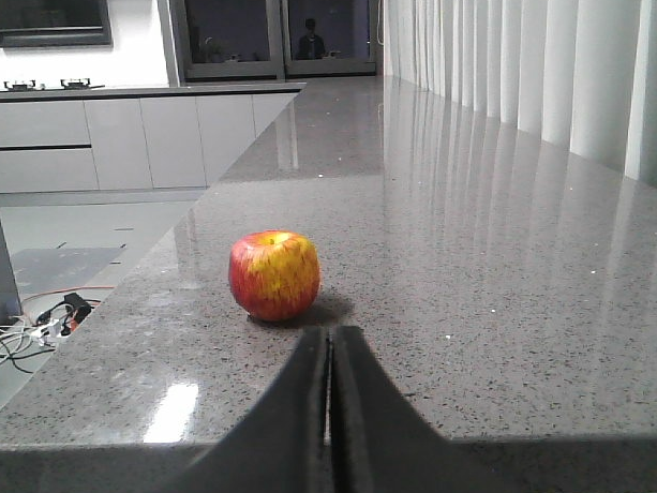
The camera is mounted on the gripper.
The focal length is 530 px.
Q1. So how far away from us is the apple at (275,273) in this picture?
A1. Approximately 15.5 in.

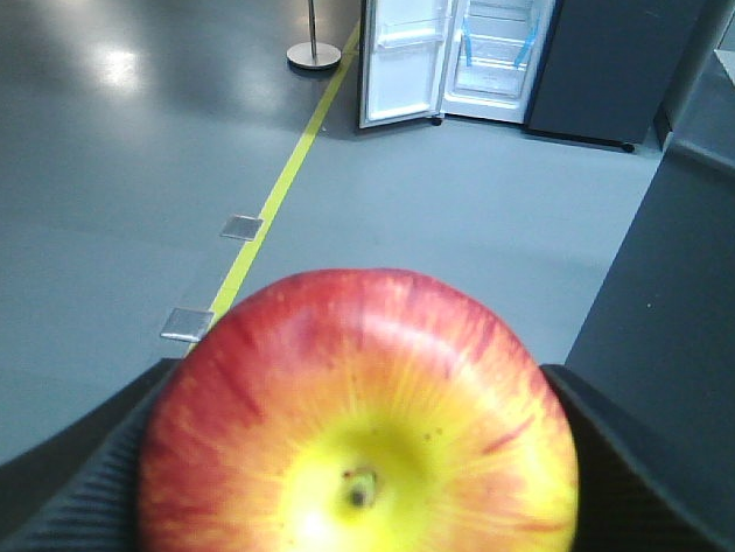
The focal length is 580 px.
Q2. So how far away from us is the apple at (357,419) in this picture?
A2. Approximately 3.5 in.

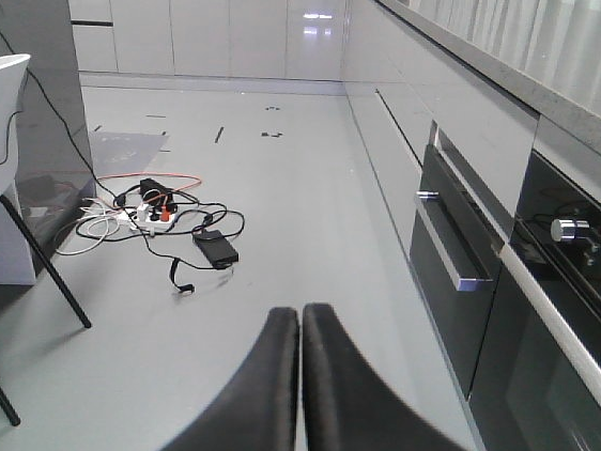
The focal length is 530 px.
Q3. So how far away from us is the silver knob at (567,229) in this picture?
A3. Approximately 28.9 in.

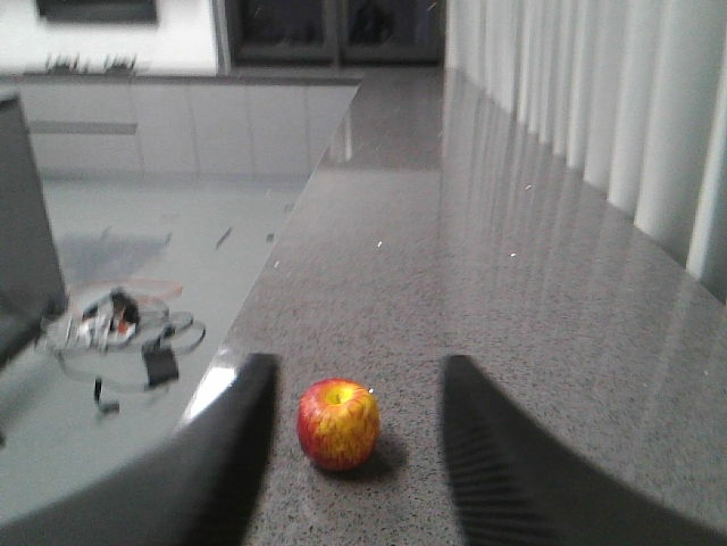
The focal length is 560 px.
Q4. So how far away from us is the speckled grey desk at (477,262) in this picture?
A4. Approximately 35.5 in.

